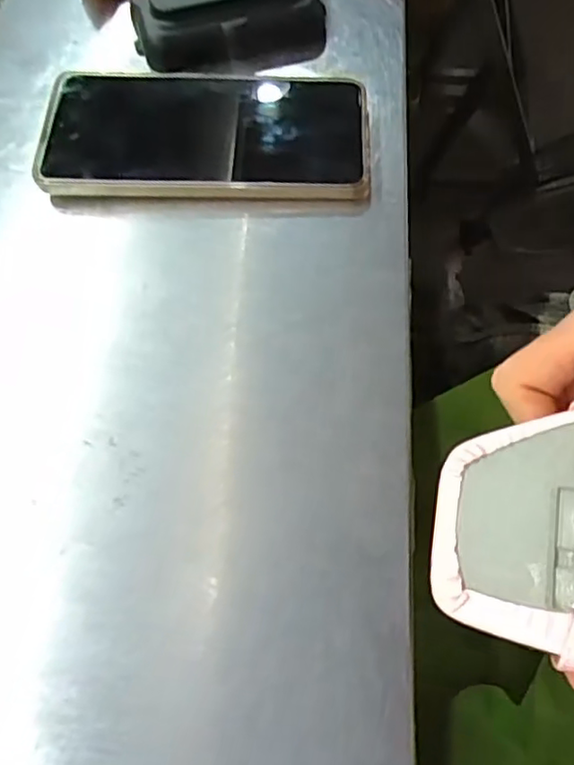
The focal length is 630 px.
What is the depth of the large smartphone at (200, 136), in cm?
33.0
